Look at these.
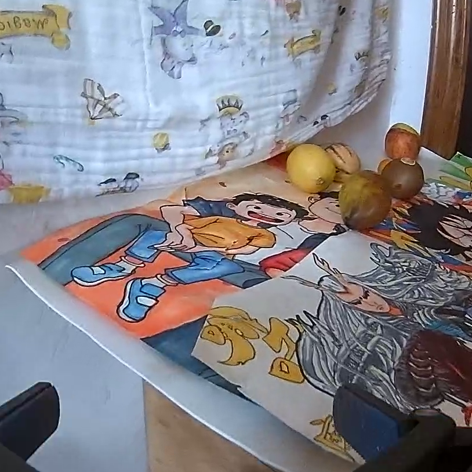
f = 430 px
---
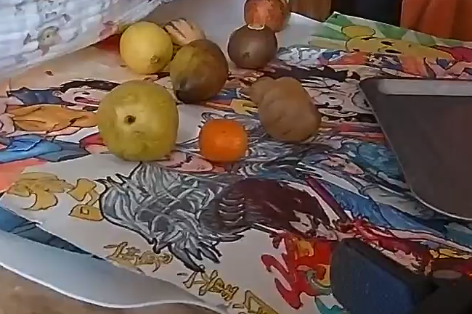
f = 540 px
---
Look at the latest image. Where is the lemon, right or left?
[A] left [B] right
A
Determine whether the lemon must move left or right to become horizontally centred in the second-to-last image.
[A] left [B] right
A
